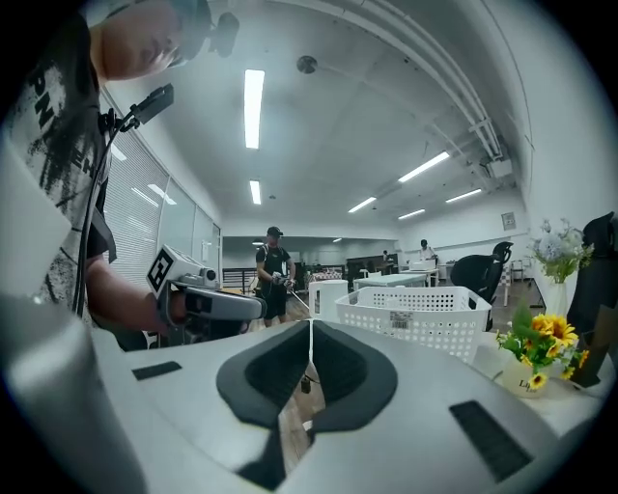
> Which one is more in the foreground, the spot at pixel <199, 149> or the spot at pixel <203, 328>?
the spot at pixel <203, 328>
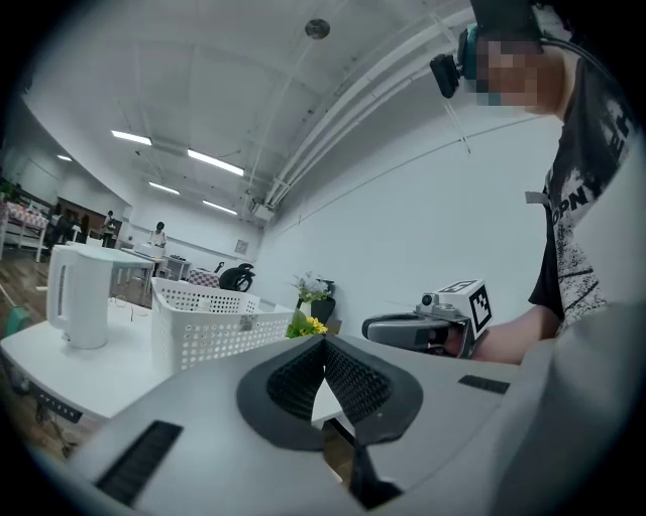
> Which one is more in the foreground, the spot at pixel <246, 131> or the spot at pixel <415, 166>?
the spot at pixel <415, 166>
